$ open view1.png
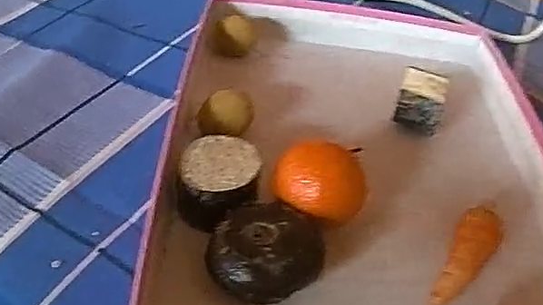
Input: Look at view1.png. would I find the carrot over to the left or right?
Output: right
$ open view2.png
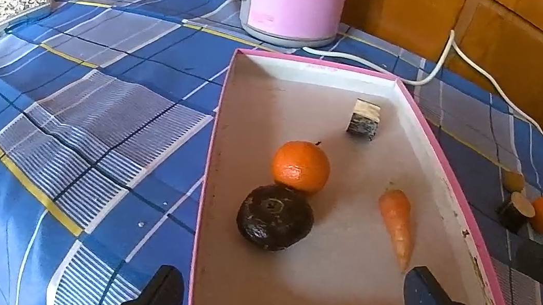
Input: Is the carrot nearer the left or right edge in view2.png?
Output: right
